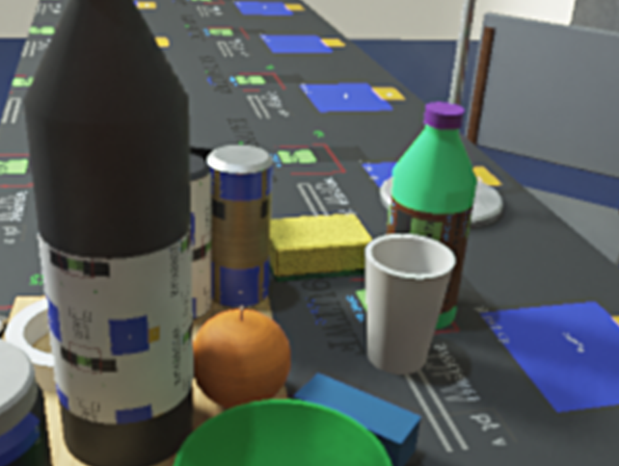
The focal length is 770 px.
Seen from the camera, the surface at [235, 335] lies at a depth of 0.522 m.
Seen from the camera, the bottle at [113, 221] lies at a depth of 0.412 m.
Seen from the camera, the sponge at [316, 248] lies at a depth of 0.708 m.
